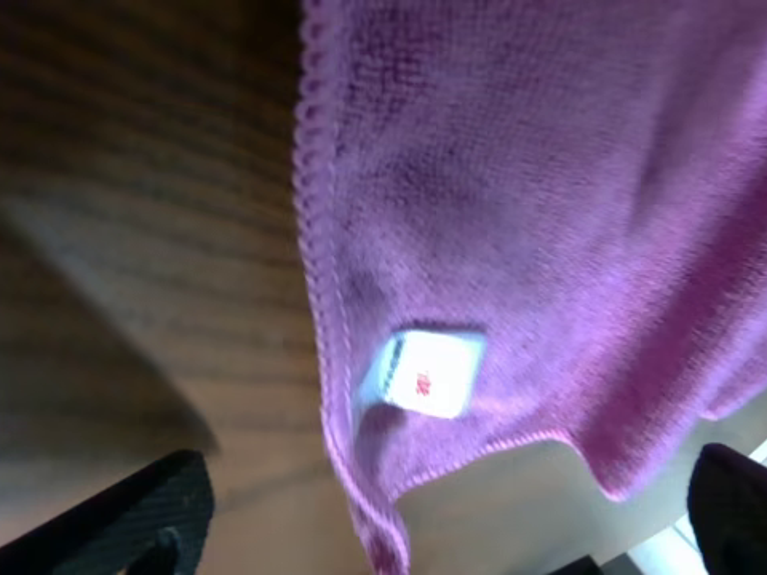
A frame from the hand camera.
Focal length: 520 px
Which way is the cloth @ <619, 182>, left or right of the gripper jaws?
right
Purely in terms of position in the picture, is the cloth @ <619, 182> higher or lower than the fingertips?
higher
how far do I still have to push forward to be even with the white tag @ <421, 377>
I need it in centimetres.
around 2.0 cm
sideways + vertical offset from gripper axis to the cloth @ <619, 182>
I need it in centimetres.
right: 3.9 cm, up: 4.4 cm
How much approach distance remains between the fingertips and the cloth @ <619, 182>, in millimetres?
around 39 mm
